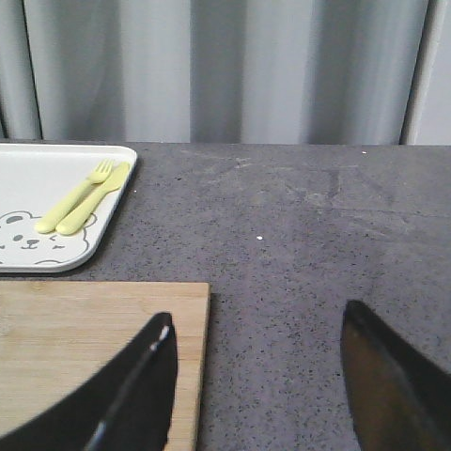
Work out how far left or right the yellow cutlery at pixel (78,216) is from the claw. -> 0.194m left.
What's the forward offset of the yellow cutlery at pixel (78,216) from the fingertips along the tool axis? -> 0.367m.
